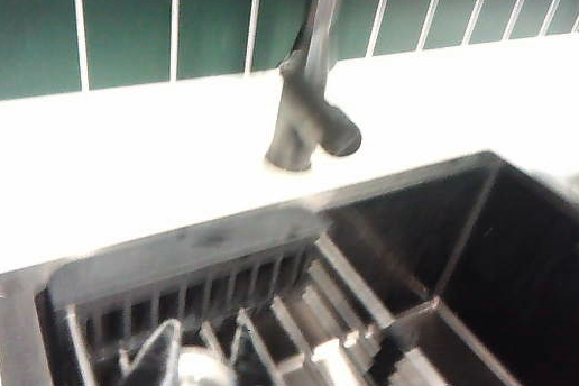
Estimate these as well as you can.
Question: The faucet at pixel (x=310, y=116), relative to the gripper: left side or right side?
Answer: right

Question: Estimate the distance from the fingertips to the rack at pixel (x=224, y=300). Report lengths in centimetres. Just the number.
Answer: 31.4

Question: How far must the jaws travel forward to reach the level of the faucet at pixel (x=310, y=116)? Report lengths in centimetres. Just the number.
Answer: 29.5

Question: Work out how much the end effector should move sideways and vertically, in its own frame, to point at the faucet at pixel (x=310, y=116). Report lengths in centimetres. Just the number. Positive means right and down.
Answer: (4.8, 9.9)

